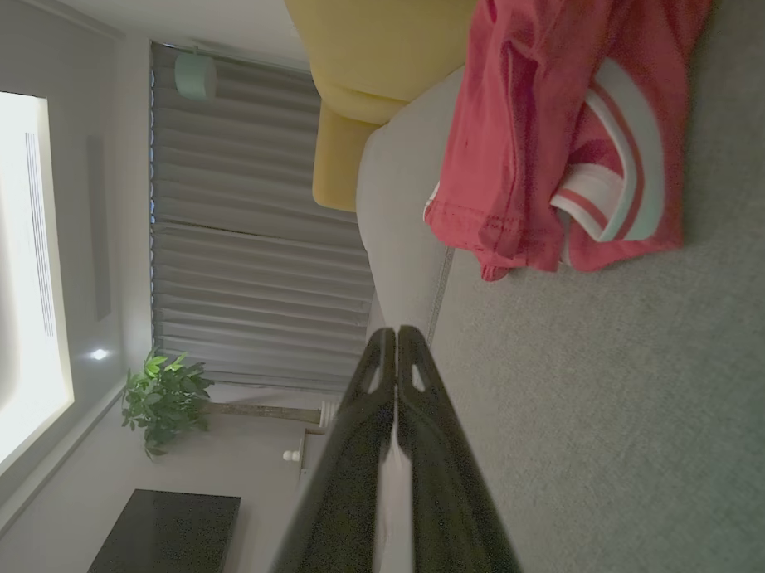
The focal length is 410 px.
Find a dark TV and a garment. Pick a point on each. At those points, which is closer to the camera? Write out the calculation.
Dark TV: pixel (172, 532), depth ≈ 251.3 cm
Garment: pixel (559, 26), depth ≈ 14.1 cm
Comparison: 14.1 < 251.3
Closer to the camera: garment
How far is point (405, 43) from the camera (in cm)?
71.9
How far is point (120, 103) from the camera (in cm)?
312.5
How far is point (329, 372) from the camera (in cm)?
440.5
